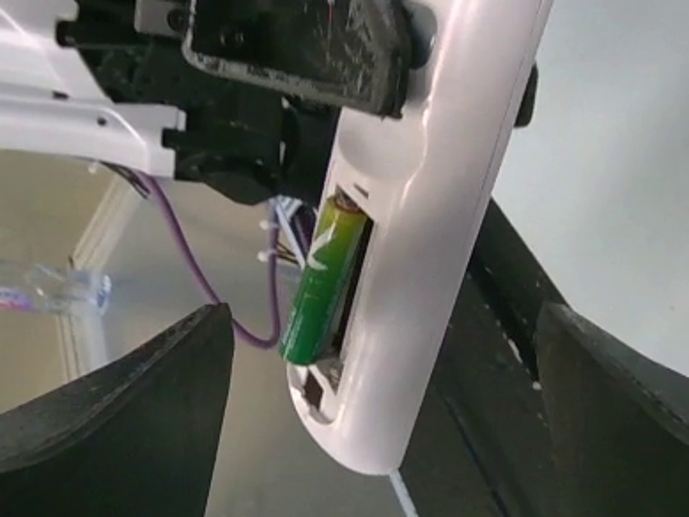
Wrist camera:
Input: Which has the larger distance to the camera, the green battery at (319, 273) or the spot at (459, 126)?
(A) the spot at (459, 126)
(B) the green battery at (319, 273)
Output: B
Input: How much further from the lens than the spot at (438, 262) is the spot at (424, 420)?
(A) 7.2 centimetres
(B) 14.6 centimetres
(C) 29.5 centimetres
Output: C
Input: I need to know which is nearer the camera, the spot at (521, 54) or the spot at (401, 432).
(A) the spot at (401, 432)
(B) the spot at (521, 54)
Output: B
